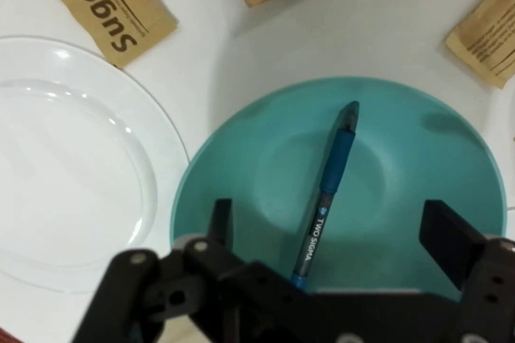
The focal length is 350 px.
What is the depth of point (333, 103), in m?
0.187
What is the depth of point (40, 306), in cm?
27.7
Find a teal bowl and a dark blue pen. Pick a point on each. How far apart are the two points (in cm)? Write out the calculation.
Teal bowl: at (421, 158), depth: about 20.3 cm
Dark blue pen: at (345, 134), depth: about 19.7 cm
Gap across the image: about 4.8 cm
Depth gap = 20.3 - 19.7 = 0.6 cm
Straight-line distance = sqrt(gap across the image^2 + depth gap^2) = sqrt(4.8^2 + 0.6^2) = 4.8 cm
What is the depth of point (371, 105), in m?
0.187
